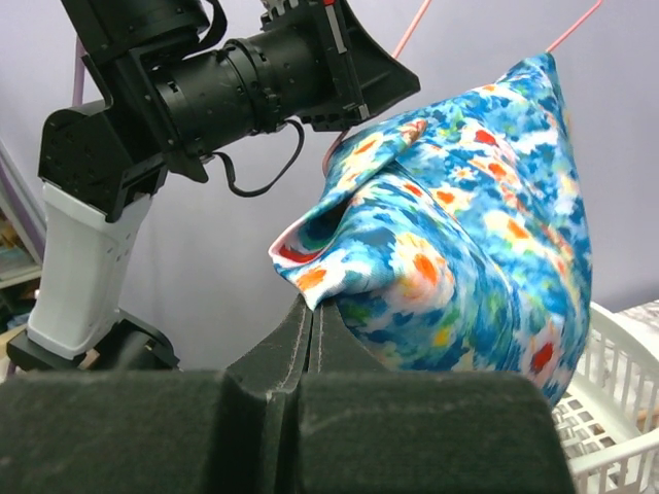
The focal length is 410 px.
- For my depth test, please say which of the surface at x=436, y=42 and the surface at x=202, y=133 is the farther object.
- the surface at x=436, y=42
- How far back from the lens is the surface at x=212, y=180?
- 23.3 in
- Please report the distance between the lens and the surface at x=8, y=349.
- 14.0 in
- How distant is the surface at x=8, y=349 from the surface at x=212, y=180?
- 12.7 in
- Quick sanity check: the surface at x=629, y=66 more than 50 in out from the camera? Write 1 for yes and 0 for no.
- 0
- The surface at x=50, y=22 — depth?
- 19.5 in
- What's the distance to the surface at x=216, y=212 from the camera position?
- 24.1 in
